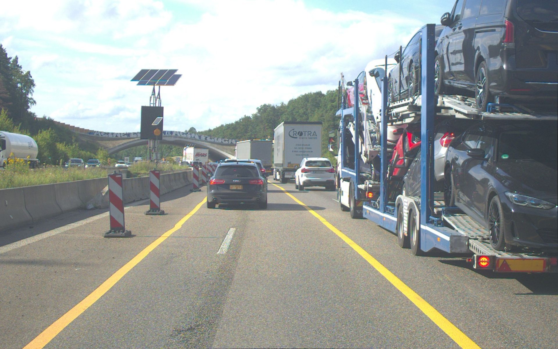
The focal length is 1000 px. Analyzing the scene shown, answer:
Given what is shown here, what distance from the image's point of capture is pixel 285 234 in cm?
2015

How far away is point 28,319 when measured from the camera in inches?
370

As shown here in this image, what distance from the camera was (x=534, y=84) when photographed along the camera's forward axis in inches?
445

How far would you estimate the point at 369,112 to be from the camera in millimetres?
24392

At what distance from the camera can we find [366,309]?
1018 centimetres

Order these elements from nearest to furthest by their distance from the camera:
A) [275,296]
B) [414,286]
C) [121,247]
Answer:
[275,296] → [414,286] → [121,247]

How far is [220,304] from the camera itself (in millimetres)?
10437

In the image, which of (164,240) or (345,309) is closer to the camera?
(345,309)

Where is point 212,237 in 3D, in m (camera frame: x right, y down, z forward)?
(-1.25, 1.27, 19.24)

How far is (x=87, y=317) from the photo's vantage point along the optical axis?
9606 mm

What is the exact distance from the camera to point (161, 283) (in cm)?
1219

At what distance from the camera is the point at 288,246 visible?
17.5m

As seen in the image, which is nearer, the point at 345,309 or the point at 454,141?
the point at 345,309

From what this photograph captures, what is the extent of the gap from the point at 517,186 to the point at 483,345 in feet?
11.2

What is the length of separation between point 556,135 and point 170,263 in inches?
226

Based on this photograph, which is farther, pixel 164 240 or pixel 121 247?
pixel 164 240

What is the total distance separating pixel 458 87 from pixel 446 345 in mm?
7421

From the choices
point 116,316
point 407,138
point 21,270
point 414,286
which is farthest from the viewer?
point 407,138

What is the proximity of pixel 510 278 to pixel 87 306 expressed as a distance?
4490mm

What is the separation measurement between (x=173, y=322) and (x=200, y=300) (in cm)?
146

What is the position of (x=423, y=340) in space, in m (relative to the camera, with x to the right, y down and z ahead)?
(1.25, 1.43, 8.51)

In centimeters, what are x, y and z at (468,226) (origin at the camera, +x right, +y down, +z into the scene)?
(262, 75, 1362)

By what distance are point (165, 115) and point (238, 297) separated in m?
51.7
